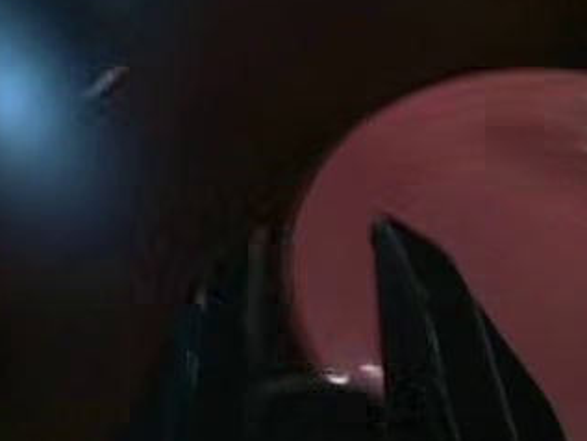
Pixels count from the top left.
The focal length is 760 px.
Q: How far is point x=223, y=204 from me, looking through this camera in metres? Round it. Digits only.
A: 0.38
Q: What's the extra depth of point x=274, y=201 beyond point x=321, y=371 in metres? Round it. Digits only.
A: 0.11
Q: How far back from the lens is point x=493, y=201 in metres? Round it. Digits only.
A: 0.35
